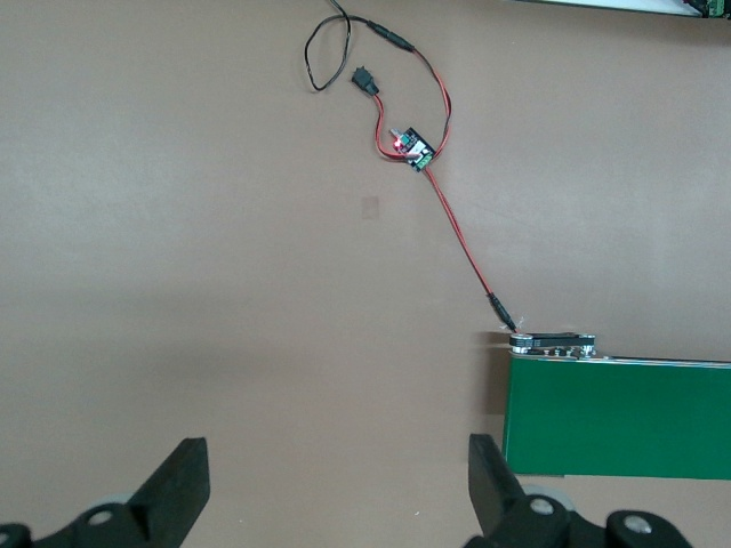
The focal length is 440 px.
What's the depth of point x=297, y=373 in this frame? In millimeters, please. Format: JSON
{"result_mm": 607}
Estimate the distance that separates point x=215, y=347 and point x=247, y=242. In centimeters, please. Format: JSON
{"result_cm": 14.9}
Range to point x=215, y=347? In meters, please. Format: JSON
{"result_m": 0.599}
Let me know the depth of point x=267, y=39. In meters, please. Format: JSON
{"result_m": 0.564}
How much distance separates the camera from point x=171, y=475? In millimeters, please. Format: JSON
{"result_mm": 123}
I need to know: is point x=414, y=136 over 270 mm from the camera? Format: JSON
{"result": true}
